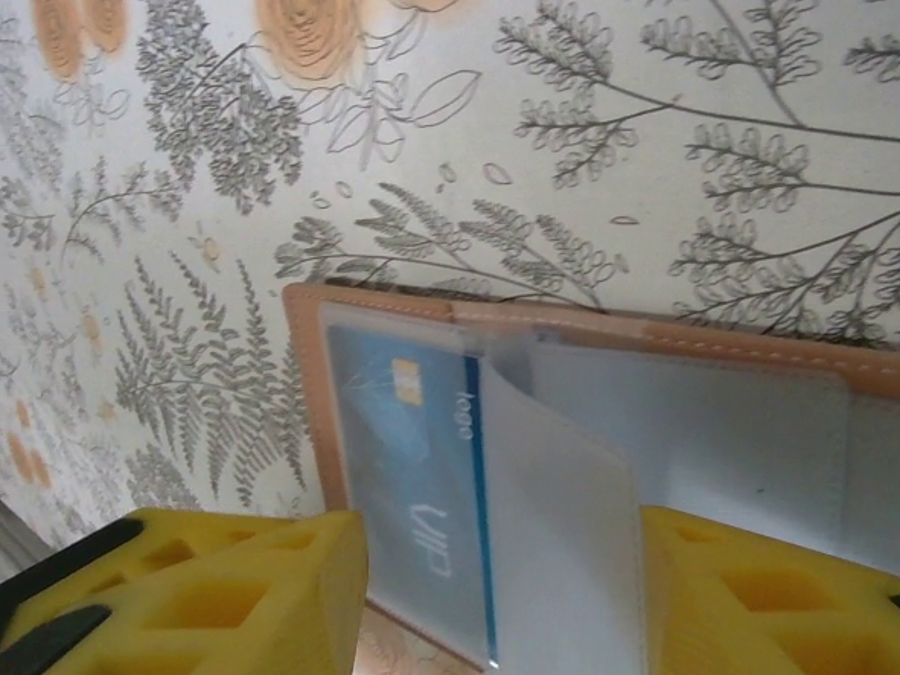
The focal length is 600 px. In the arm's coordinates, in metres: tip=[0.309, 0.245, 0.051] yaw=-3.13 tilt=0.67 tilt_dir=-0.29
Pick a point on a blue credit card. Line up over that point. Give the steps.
Blue credit card: pixel (408, 395)
Spot straight below the gripper: (583, 463)
Gap right in the picture: about -0.047 m
Gap up in the picture: about 0.003 m
Picture right, in the arm's axes = (cos(yaw), sin(yaw)) = (cos(-3.13), sin(-3.13)) = (-1.000, -0.012)
Picture up, in the arm's axes = (-sin(yaw), cos(yaw)) = (0.012, -1.000)
Move = gap right * picture right + gap up * picture up = -0.047 * (-1.000, -0.012) + 0.003 * (0.012, -1.000) = (0.047, -0.002) m
Goal = tip + move = (0.309, 0.245) + (0.047, -0.002) = (0.356, 0.243) m
Distance to move = sqrt(0.047^2 + (-0.002)^2) = 0.047 m
Already lined up (within 0.02 m)? 0.047 >= 0.02, so no
